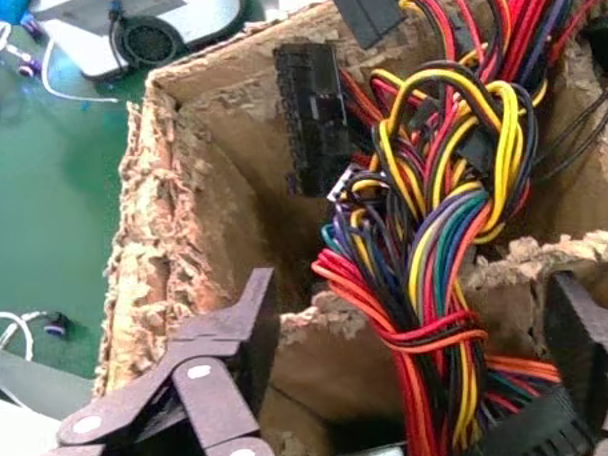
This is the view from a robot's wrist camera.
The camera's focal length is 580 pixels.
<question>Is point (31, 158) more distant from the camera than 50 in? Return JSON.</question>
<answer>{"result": true}</answer>
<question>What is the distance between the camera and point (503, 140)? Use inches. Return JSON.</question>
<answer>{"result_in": 5.9}</answer>
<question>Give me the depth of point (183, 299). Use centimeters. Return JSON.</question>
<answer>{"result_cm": 17.8}</answer>
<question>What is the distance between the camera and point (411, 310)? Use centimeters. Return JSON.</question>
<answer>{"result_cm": 15.4}</answer>
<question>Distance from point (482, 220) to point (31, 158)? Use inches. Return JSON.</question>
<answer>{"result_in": 92.2}</answer>
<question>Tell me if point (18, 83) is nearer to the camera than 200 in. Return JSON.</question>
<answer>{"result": true}</answer>
